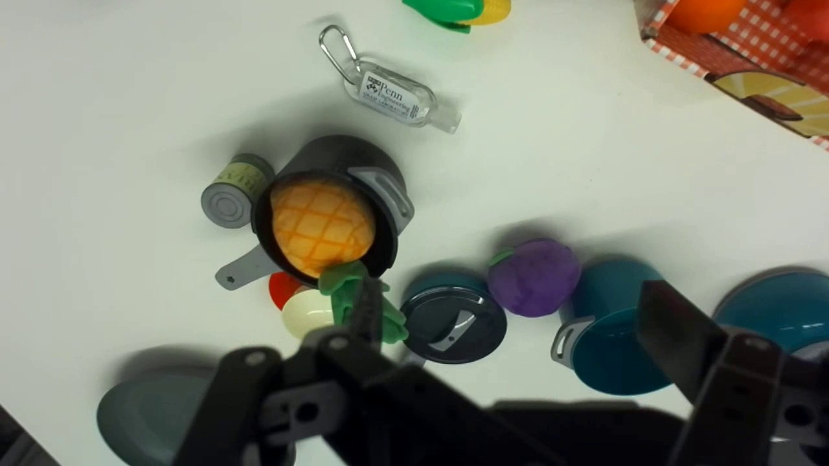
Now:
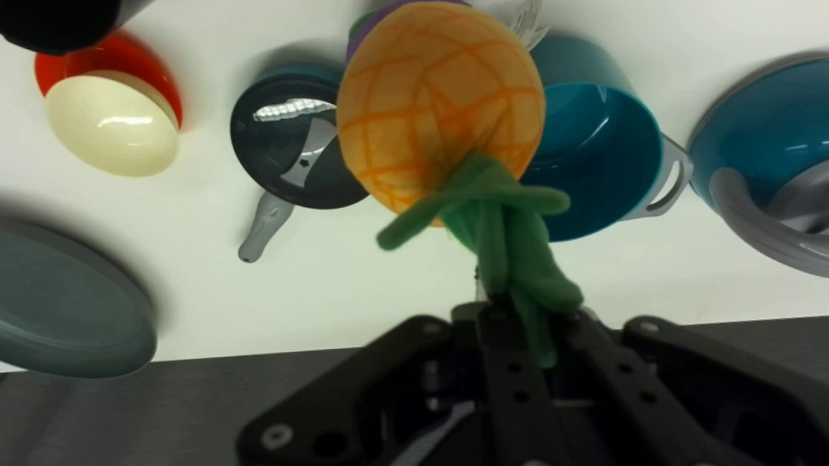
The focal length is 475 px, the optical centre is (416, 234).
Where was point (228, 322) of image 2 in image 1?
hidden
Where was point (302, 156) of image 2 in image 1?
[450, 334]
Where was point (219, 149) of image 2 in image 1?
hidden
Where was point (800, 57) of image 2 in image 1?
[783, 266]
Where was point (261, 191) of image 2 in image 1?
[399, 349]
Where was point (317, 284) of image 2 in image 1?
hidden
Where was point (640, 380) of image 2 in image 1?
on the gripper
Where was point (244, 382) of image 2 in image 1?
out of view
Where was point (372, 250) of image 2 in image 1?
[475, 389]
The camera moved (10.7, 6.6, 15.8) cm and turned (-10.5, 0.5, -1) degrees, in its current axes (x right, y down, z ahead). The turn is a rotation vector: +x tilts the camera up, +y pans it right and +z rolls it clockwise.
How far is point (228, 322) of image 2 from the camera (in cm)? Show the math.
Match in image 1: hidden, so can't triangulate
Estimated depth ≈ 53.4 cm
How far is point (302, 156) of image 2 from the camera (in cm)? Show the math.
Match in image 1: (450, 334)
Lens distortion: small
Corrected for the turn = (450, 334) rotated by (10.5, -0.5, 1) degrees = (444, 246)
Disparity in x = 444 − 302 = 142 px
Pixels from centre = 444 − 416 = 28 px
Depth = (focal length × move right − pixels from centre × move ahead) ÷ disparity = (475 × 10.7 − 28 × 15.8) ÷ 142 = (5082.5 − 442.4) ÷ 142 = 4640.1 ÷ 142 = 32.7 cm
